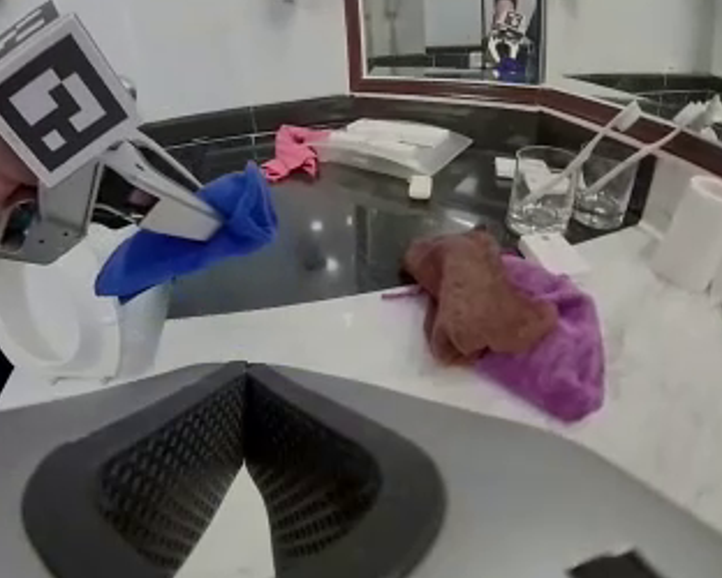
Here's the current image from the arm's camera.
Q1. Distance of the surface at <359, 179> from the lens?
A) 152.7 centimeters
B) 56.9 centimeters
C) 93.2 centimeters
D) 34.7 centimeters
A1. B

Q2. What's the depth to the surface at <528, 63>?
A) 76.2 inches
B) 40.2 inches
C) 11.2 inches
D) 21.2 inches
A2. D

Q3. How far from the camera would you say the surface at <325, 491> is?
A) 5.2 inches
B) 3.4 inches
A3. B

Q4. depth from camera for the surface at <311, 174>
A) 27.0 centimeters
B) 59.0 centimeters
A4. B

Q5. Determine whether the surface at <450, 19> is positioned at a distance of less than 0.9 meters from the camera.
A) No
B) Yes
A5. B

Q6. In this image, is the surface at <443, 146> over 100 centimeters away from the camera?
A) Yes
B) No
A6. B

